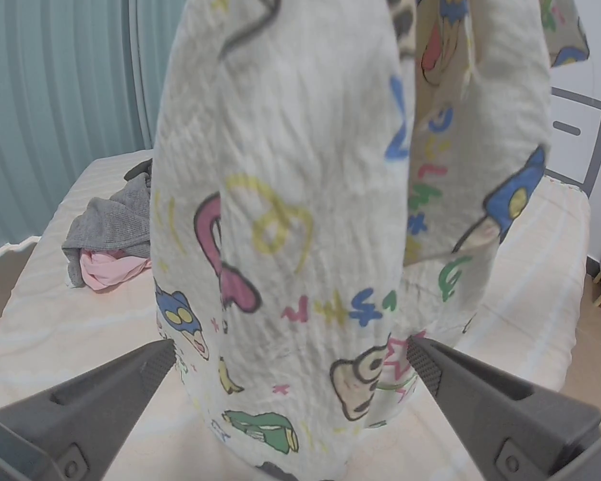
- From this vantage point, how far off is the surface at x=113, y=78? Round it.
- 36 in
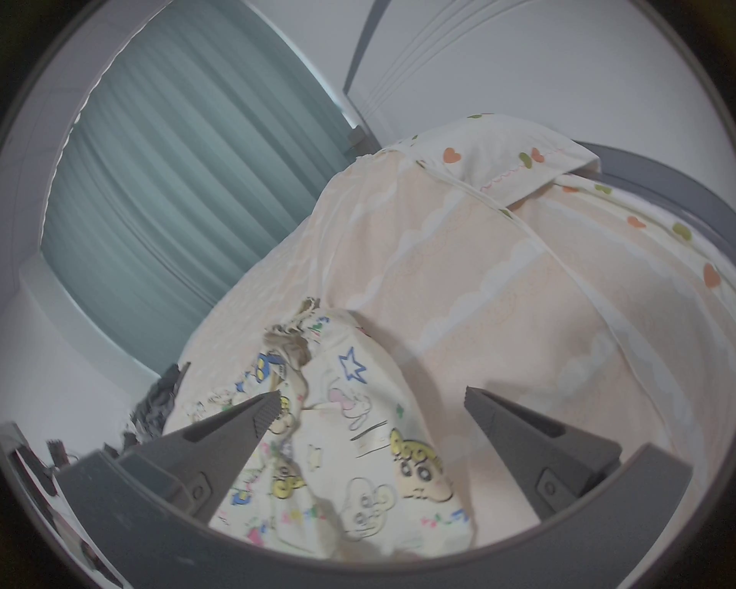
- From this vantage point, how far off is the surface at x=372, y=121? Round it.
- 30 in
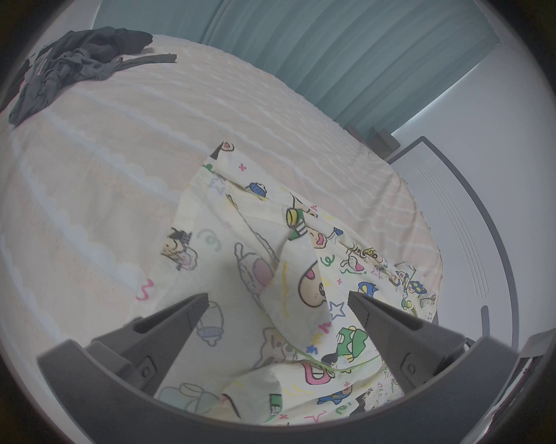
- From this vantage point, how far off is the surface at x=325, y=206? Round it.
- 10 in
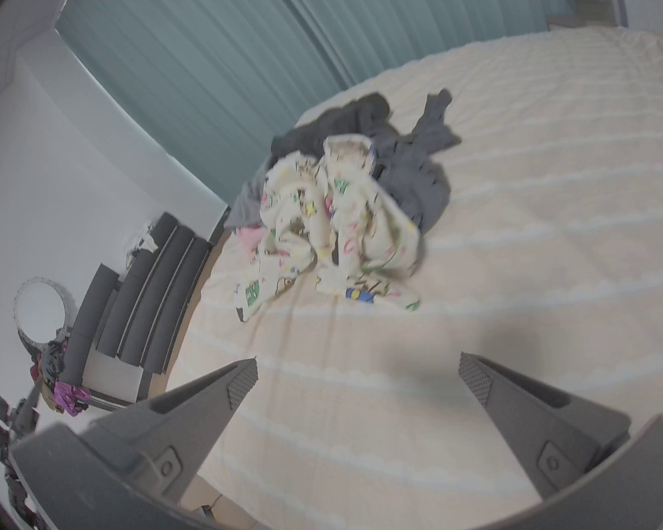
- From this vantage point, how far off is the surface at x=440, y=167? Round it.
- 10 in
